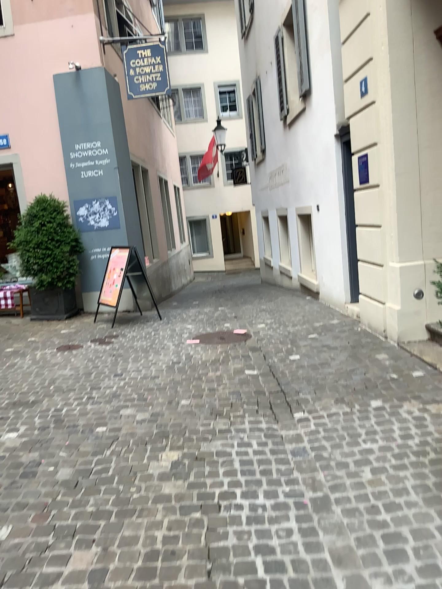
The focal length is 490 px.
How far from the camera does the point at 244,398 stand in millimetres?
3834

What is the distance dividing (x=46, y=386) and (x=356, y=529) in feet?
9.84

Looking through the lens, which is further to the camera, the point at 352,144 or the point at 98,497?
the point at 352,144

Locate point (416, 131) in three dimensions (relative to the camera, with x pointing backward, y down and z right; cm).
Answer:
(-426, -136, 171)

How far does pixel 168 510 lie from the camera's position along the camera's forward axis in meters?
2.45

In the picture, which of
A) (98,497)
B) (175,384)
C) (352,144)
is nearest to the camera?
(98,497)

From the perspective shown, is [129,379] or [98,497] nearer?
[98,497]

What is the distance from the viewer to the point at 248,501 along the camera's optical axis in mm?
2500

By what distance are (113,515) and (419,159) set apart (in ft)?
12.1

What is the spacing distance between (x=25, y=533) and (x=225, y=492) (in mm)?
993

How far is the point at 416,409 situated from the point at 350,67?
10.9 ft

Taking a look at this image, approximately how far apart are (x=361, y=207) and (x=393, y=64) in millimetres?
1343

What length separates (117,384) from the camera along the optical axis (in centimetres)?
429

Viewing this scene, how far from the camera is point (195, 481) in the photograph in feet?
8.86

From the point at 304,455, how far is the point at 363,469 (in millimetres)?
366

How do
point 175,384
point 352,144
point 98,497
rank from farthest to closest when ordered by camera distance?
1. point 352,144
2. point 175,384
3. point 98,497

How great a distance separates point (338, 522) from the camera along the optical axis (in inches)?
90.5

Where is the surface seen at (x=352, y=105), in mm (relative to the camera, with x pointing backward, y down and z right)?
(-4801, -1784, 1295)

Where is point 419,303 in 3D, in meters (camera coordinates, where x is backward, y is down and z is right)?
(-4.43, 0.14, 1.80)

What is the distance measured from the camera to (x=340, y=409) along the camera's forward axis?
3453 mm

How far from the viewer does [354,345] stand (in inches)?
189

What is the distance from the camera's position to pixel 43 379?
450 centimetres
